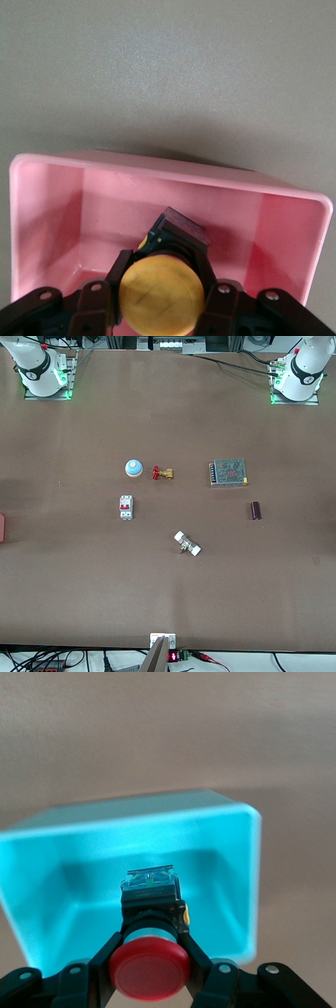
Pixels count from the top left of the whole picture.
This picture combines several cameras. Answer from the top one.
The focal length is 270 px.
viewer distance to the yellow button located at <161, 295> - 12 cm
depth reading for the spot at <241, 133> - 18 cm
the spot at <209, 117> minus the spot at <253, 306> depth - 7 cm
camera range to the spot at <285, 73> - 17 cm
camera depth of the spot at <297, 51> - 17 cm
the spot at <258, 245> camera range - 19 cm
estimated depth of the spot at <250, 130> - 18 cm
